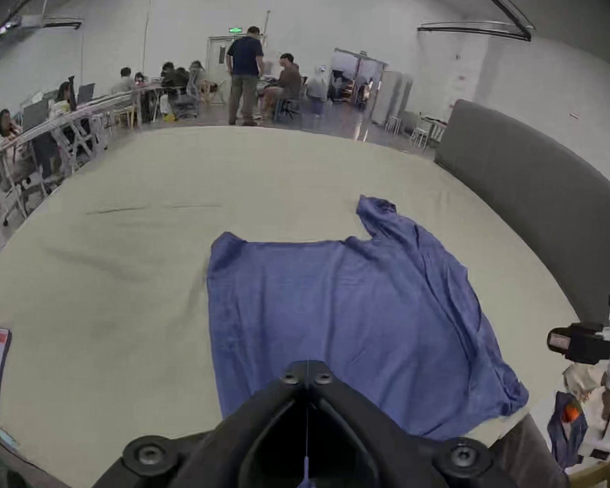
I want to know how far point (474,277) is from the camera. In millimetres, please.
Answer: Approx. 454 millimetres
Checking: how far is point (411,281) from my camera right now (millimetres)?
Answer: Approx. 395 millimetres
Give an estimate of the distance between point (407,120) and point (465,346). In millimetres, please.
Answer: Approx. 7440 millimetres
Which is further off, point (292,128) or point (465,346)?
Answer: Point (292,128)
